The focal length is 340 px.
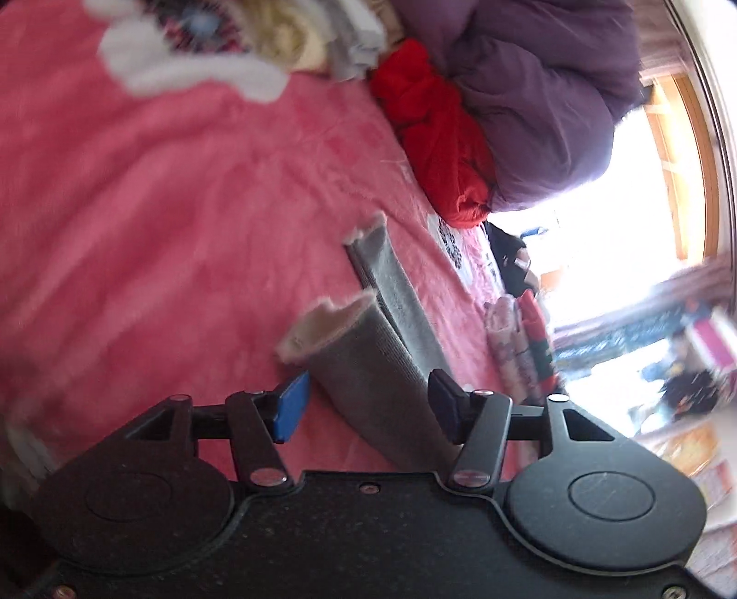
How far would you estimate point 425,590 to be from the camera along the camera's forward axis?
35 mm

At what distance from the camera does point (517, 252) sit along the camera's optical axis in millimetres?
1229

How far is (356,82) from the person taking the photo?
443 mm

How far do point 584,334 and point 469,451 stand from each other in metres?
2.615

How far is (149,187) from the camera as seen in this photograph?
0.144 meters

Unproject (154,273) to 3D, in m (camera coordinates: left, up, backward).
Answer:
(0.104, 0.011, -0.141)

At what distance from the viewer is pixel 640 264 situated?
9.104 ft

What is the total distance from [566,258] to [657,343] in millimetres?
1612

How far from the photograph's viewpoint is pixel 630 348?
73.97 inches

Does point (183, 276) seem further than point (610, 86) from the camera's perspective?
No

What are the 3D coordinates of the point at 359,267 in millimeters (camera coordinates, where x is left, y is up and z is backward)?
(10, 28, -314)

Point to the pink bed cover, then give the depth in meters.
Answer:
[161, 207], 0.151 meters

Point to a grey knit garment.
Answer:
[368, 368]

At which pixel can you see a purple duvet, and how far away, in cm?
(543,92), 47.0 cm

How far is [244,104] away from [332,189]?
0.120 m

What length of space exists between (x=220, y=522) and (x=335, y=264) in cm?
25.1

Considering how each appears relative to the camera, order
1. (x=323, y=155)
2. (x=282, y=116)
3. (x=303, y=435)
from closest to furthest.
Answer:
(x=303, y=435) → (x=282, y=116) → (x=323, y=155)

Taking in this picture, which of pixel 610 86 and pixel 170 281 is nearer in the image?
pixel 170 281

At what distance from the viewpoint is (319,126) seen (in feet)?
1.043

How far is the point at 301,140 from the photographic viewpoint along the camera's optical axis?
0.282 metres

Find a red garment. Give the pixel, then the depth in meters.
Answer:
(441, 138), 0.536 meters
